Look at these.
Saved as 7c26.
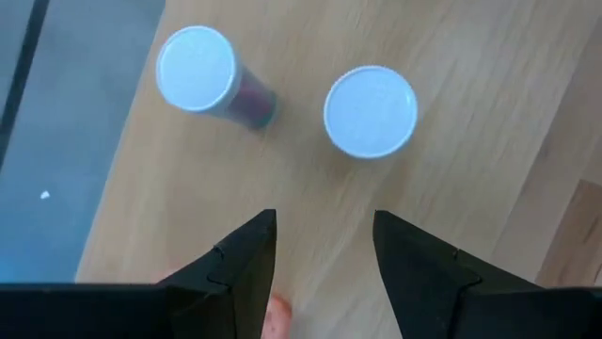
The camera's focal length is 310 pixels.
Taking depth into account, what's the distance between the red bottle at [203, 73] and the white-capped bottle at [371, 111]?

5.2 centimetres

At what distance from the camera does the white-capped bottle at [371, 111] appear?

8.8 centimetres

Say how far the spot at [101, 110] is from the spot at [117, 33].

31.5 centimetres

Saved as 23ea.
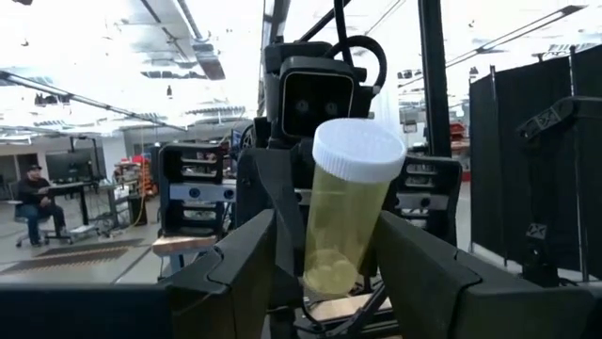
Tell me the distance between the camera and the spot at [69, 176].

483.3 centimetres

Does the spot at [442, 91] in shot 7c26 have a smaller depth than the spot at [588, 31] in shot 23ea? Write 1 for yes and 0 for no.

1

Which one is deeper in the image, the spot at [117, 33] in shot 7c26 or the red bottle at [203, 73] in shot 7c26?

the spot at [117, 33] in shot 7c26

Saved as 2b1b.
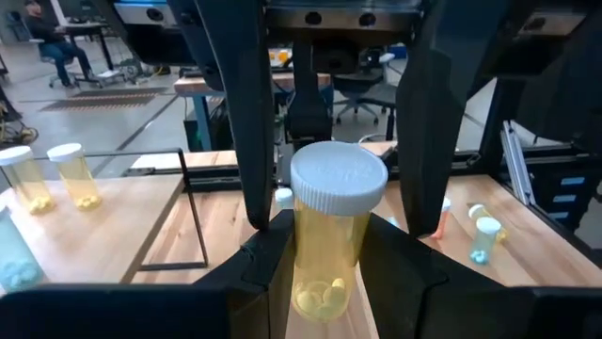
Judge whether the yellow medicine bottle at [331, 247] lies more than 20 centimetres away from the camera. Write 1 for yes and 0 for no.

0

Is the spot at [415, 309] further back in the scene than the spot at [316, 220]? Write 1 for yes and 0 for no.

0

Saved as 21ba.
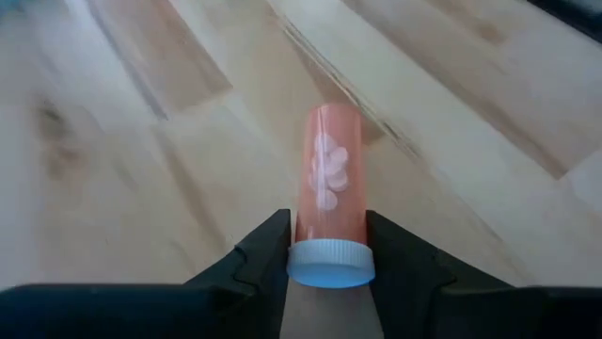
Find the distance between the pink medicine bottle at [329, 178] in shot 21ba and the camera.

10.2 centimetres

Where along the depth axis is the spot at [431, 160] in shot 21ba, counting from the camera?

13.0 centimetres

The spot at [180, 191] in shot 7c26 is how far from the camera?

16.0 centimetres

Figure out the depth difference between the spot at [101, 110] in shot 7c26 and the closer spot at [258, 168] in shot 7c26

107.7 centimetres

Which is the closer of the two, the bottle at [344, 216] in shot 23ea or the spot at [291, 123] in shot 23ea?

the bottle at [344, 216] in shot 23ea

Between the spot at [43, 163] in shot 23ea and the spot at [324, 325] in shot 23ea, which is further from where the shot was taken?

the spot at [43, 163] in shot 23ea

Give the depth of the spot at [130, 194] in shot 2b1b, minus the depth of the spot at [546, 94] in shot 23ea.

-199.9 centimetres

